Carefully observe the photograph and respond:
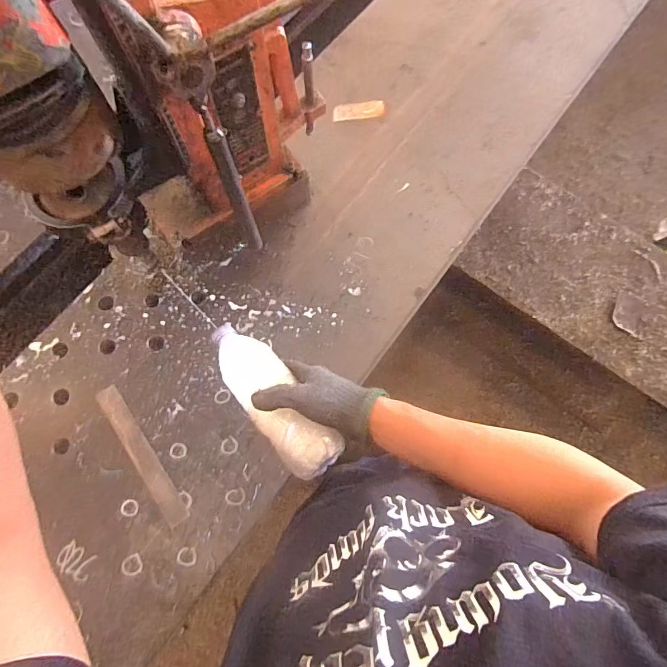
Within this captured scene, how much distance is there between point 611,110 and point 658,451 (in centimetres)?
141.3

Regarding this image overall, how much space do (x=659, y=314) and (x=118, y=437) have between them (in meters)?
1.302

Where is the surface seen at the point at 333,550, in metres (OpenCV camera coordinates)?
(0.000, 0.187, 0.365)

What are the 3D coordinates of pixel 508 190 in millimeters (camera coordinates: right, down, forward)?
(505, -413, 1208)

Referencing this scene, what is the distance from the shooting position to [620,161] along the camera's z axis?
1669mm

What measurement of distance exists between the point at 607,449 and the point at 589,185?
1.028 meters

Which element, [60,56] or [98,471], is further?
[98,471]

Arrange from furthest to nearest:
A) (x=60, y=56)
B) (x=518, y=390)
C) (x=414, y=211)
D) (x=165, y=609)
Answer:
(x=518, y=390), (x=414, y=211), (x=165, y=609), (x=60, y=56)

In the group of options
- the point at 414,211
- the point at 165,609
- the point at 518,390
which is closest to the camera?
the point at 165,609

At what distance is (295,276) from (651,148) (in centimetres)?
177.4

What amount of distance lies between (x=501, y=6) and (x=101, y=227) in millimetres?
924

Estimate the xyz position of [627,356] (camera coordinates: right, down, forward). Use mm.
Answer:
(764, 59, 1079)

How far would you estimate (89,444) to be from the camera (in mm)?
637

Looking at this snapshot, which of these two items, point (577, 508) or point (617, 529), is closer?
point (617, 529)

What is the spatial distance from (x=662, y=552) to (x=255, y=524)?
50.8 centimetres

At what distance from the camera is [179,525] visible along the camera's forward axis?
60.7 centimetres

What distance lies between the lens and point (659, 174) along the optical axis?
1.681 m

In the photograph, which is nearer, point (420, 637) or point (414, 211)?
point (420, 637)

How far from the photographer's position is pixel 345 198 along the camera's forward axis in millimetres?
754

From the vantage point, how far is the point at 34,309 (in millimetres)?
1082

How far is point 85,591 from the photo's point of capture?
58.7 centimetres

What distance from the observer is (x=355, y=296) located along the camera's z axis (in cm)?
70.3

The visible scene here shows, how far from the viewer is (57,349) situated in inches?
26.77
